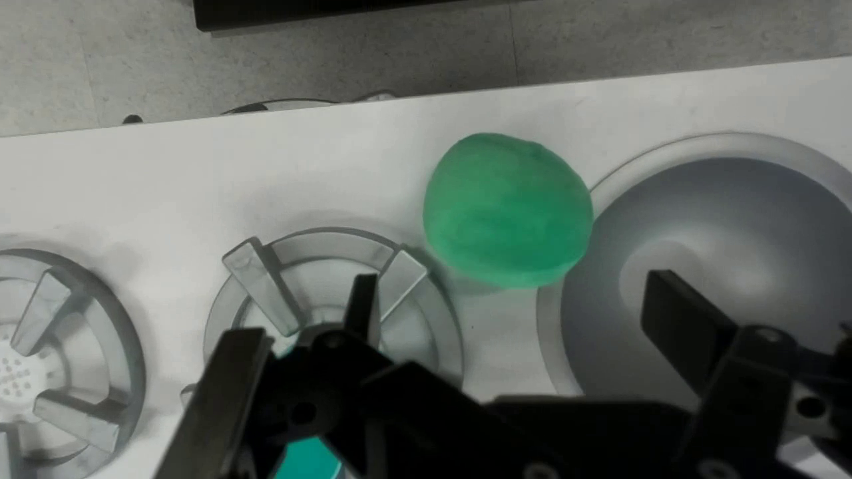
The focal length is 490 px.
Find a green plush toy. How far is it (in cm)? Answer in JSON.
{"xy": [507, 207], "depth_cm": 20.8}
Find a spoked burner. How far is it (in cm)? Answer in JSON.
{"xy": [72, 364], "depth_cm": 28.8}
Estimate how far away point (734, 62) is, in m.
0.661
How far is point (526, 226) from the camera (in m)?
0.208
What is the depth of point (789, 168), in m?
0.234
